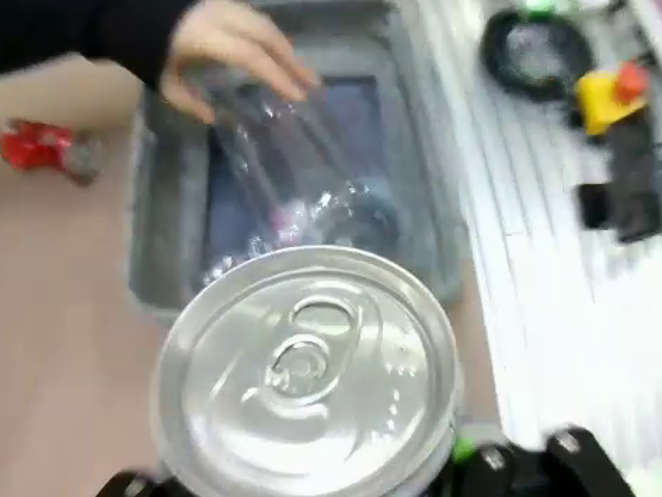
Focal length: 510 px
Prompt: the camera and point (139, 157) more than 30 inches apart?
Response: no

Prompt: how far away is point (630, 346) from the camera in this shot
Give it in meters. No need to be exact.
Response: 0.49 meters

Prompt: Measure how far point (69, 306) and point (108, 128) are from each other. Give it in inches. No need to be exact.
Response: 8 inches

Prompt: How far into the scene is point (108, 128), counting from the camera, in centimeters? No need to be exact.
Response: 50 centimeters

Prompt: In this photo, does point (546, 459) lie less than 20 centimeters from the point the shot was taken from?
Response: yes

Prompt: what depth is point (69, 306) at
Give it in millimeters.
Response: 434 millimeters

